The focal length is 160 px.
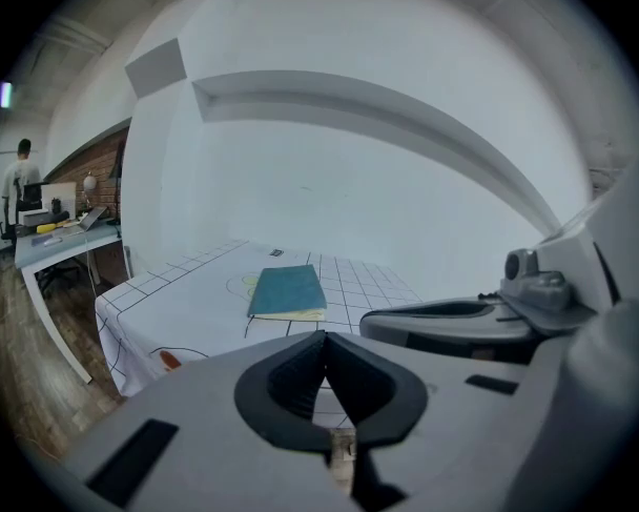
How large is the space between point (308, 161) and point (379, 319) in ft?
2.275

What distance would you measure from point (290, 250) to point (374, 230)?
1.297 feet

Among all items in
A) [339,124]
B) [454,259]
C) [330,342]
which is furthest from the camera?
[454,259]

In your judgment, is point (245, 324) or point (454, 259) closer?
point (245, 324)

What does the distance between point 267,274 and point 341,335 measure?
359 mm

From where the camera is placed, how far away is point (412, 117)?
1.699ft

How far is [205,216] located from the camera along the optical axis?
686 mm

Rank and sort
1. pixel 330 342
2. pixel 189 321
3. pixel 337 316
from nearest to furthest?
pixel 330 342 → pixel 189 321 → pixel 337 316

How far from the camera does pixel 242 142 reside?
0.590 m

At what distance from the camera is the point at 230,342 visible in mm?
209

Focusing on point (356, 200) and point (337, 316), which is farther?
point (356, 200)

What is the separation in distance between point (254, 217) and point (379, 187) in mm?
581

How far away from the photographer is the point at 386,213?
67.9cm

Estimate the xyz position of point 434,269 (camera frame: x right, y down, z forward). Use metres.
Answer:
(0.630, 0.077, 0.755)

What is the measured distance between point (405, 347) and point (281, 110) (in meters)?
0.872

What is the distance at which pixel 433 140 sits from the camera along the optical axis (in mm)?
567

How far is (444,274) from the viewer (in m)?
0.765

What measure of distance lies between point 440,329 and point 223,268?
0.494 meters

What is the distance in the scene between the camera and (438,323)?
2.76 inches

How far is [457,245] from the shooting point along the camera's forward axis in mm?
714

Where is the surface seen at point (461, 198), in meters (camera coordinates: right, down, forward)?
(0.754, -0.306, 0.641)

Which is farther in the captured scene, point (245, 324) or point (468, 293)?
point (468, 293)

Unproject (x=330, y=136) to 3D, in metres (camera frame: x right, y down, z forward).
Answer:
(0.046, -0.518, 0.586)
